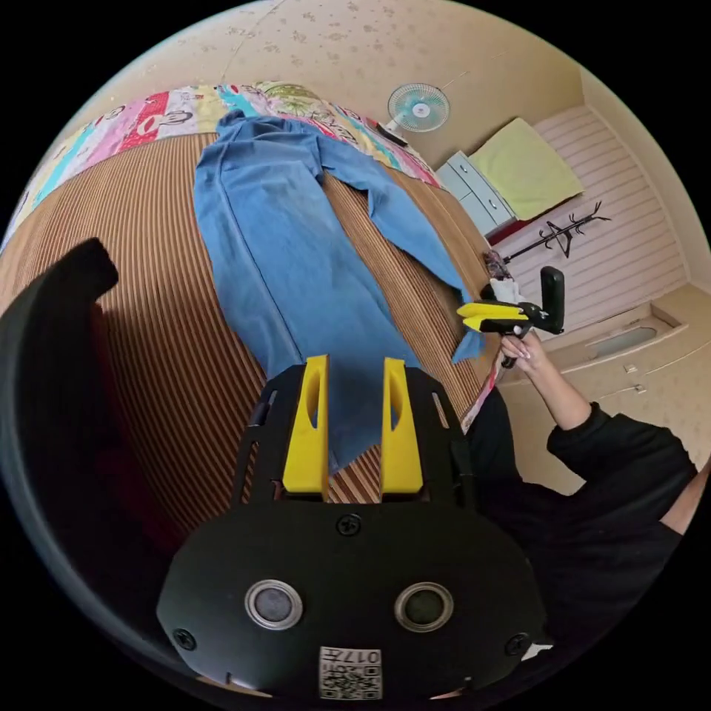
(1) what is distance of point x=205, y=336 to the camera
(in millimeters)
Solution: ~228 mm
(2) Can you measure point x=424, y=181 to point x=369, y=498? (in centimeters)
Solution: ~145.1 cm
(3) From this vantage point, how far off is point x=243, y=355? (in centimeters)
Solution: ~25.1 cm
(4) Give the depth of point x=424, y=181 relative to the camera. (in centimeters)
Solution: ~89.8 cm
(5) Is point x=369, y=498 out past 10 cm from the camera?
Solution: Yes
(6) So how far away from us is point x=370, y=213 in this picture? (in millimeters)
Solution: ~476 mm
